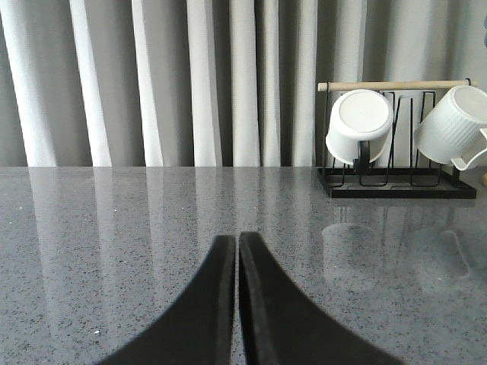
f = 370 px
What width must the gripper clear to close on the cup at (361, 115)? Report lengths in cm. 8.5 cm
